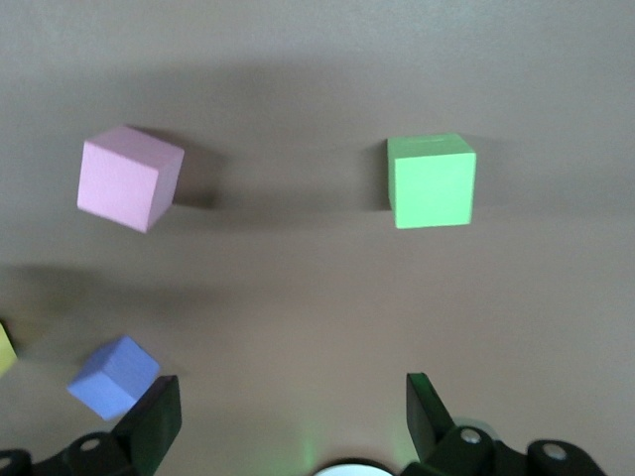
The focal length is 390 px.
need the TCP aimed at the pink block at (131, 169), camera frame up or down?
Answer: Up
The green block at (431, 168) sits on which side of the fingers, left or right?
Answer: Right
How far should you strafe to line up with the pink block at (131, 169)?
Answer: 136 millimeters to the left
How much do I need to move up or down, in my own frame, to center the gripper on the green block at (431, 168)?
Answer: 99 millimeters up
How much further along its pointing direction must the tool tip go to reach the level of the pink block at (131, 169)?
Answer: 150 millimeters
